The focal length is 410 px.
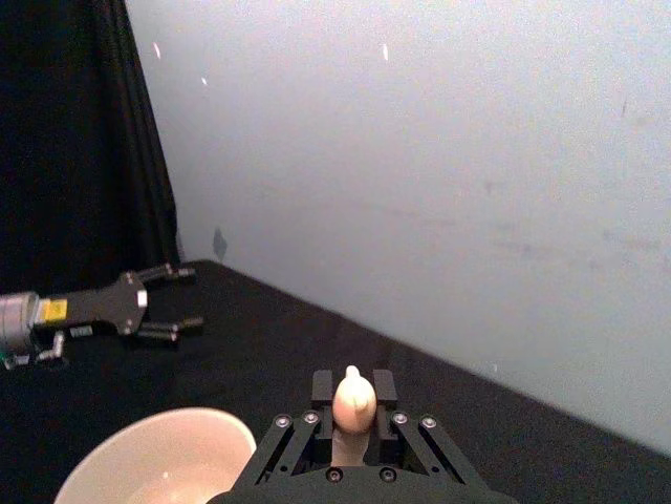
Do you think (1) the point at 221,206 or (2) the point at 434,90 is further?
(1) the point at 221,206

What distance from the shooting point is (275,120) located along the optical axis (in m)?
0.63

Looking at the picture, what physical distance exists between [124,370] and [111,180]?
0.59m

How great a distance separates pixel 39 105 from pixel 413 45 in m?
0.82

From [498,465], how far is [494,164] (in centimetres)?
27.5

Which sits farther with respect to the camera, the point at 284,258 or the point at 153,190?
the point at 153,190

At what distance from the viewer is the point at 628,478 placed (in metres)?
0.33

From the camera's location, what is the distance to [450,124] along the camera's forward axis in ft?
1.39

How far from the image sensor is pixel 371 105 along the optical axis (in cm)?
49.1

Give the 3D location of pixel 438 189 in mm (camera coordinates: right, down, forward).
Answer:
(116, -69, 455)

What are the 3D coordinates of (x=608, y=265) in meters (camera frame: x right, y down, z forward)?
(0.235, 0.011, 0.350)

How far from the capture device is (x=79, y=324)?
0.38 metres

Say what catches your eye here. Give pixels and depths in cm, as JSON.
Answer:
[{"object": "cup", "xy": [157, 457], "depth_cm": 33.2}]

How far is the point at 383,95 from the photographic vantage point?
47.4cm

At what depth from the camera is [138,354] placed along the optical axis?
1.872ft

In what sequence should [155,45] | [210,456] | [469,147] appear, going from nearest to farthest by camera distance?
[210,456] → [469,147] → [155,45]

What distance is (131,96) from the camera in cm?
93.0

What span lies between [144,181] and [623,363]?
38.24 inches
